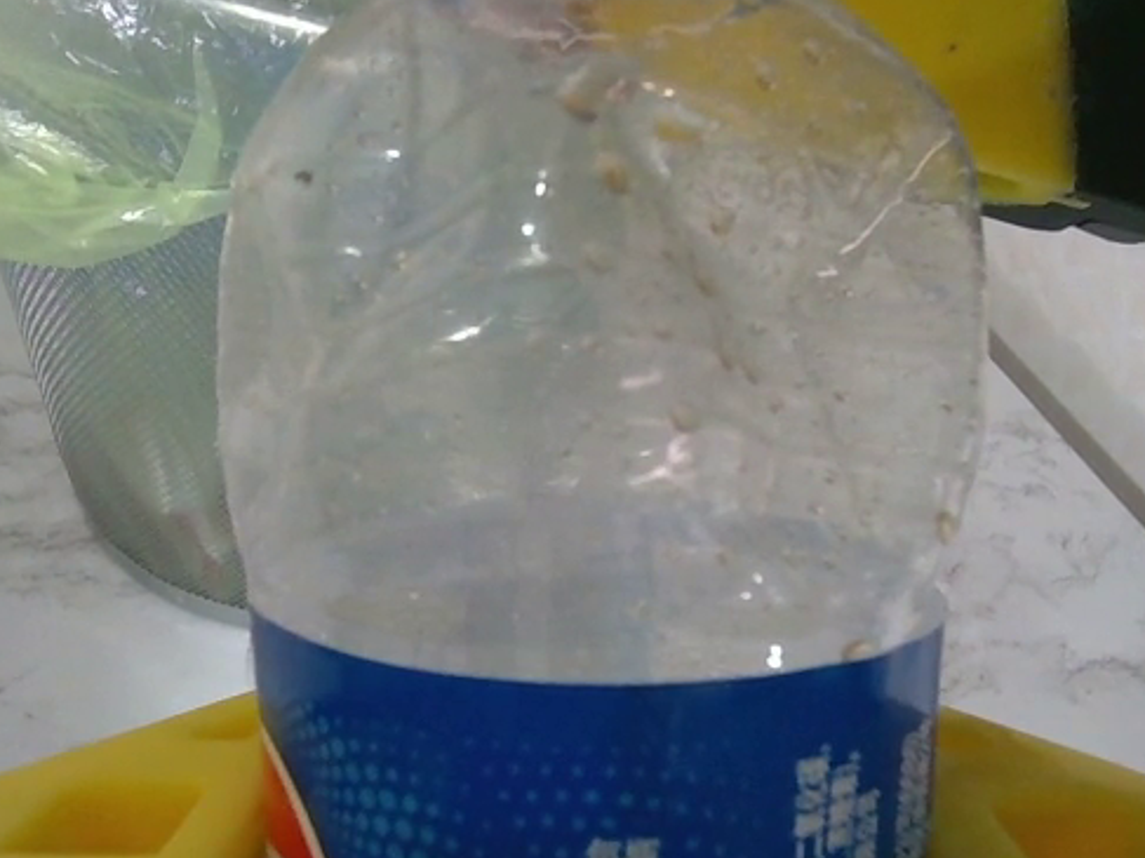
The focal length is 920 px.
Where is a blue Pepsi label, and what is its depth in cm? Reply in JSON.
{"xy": [497, 849], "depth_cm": 5.5}
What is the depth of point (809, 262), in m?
0.065
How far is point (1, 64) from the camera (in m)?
0.194
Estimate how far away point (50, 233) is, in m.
0.234
